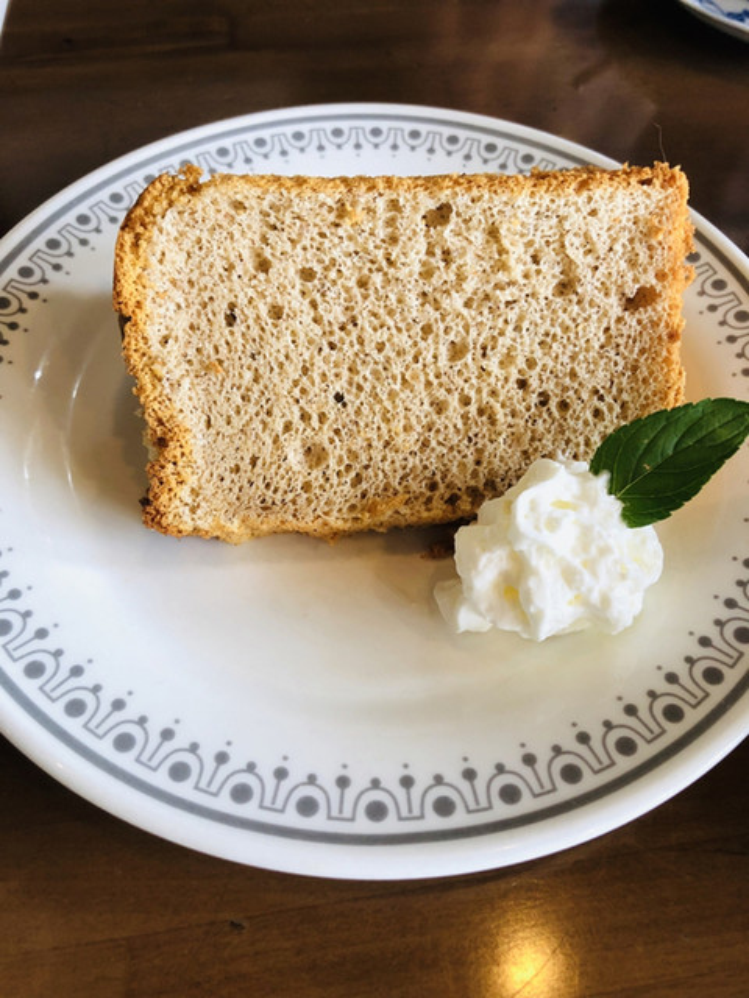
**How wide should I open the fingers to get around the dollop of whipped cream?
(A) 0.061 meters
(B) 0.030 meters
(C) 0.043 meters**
(C) 0.043 meters

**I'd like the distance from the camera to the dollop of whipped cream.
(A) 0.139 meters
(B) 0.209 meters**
(B) 0.209 meters

